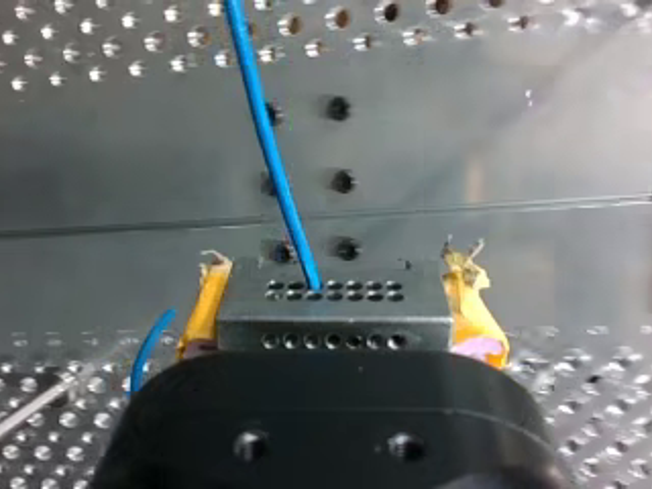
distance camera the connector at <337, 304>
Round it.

Approximately 11cm.

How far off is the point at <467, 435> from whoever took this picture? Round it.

7cm or so.

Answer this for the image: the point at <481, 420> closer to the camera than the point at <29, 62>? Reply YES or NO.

YES

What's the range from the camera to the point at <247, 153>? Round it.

29cm from the camera.

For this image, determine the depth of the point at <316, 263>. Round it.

30cm.

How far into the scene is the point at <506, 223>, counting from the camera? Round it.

It's roughly 27cm from the lens.

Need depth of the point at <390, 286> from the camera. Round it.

The point at <390, 286> sits about 12cm away.

